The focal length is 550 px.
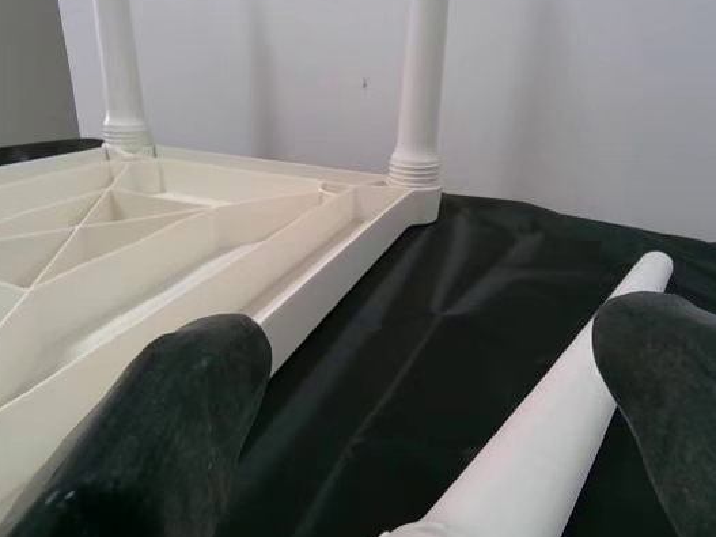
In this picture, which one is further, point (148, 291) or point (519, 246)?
point (519, 246)

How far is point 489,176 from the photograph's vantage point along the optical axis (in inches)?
20.52

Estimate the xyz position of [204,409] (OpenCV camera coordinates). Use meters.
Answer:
(-0.020, 0.019, 0.073)

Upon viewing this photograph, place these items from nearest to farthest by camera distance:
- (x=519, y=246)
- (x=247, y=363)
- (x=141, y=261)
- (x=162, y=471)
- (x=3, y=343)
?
(x=162, y=471)
(x=247, y=363)
(x=3, y=343)
(x=141, y=261)
(x=519, y=246)

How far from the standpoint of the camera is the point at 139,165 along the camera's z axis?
51.8 centimetres

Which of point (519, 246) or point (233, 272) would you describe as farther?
point (519, 246)

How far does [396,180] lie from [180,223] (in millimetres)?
210

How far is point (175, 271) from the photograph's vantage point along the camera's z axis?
344 millimetres

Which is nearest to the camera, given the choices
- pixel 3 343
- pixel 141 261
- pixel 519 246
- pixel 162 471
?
pixel 162 471

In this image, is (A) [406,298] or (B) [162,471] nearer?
(B) [162,471]

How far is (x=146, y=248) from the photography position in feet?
1.04

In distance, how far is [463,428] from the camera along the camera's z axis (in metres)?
0.23

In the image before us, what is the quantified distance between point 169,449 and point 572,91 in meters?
0.51

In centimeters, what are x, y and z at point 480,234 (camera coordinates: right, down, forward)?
(10.7, -3.0, 47.3)

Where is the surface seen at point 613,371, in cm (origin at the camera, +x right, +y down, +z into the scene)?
(4.3, 1.7, 8.9)

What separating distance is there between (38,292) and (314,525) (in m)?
0.17

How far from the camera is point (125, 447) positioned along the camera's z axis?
6.0 centimetres

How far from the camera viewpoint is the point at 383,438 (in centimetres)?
22.2

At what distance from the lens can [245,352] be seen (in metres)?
0.09

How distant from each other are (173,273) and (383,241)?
5.75 inches

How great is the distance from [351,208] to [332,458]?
28.6cm

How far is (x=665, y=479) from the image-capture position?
0.245ft

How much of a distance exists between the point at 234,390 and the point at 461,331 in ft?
0.77
